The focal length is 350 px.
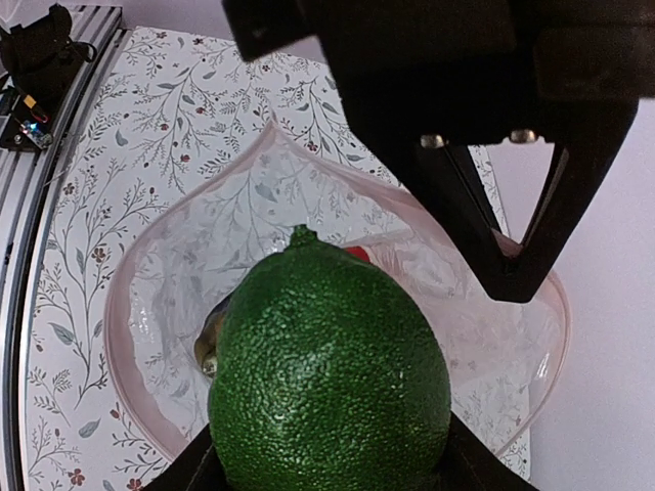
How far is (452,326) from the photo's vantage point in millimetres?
470

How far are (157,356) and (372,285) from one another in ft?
1.032

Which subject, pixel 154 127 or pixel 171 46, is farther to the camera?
pixel 171 46

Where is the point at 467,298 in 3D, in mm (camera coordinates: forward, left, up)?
(499, -210, -83)

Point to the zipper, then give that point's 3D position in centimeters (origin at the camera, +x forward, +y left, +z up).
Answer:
(121, 329), at (30.4, 21.1, -8.8)

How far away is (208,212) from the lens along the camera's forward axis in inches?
15.21

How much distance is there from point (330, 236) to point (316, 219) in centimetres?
2.8

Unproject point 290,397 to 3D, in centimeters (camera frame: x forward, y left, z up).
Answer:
(6.4, 0.8, -3.0)

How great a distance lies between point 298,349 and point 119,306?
1.064ft

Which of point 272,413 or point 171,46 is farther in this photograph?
point 171,46

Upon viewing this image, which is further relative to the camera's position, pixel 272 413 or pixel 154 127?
pixel 154 127

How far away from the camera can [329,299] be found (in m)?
0.072

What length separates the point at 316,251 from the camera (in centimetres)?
8.4

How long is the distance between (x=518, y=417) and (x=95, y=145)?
731 millimetres

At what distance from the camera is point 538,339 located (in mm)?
508

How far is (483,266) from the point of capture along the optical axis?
0.329ft

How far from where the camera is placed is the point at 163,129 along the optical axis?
0.398 metres

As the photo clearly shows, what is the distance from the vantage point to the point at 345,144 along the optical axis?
0.509 m

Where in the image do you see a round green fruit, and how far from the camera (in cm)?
(330, 370), 6.6 cm
